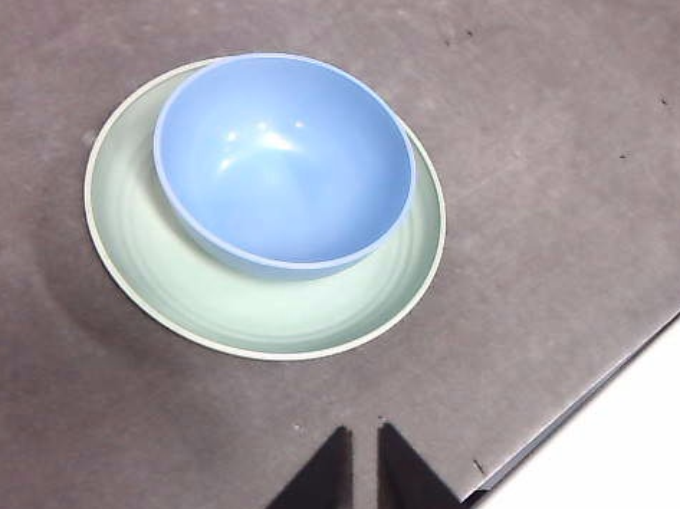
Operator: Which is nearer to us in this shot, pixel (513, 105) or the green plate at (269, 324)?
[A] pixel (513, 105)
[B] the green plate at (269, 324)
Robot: B
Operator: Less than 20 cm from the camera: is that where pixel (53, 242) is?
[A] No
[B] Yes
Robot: A
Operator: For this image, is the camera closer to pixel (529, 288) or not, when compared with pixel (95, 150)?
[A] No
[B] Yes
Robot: A
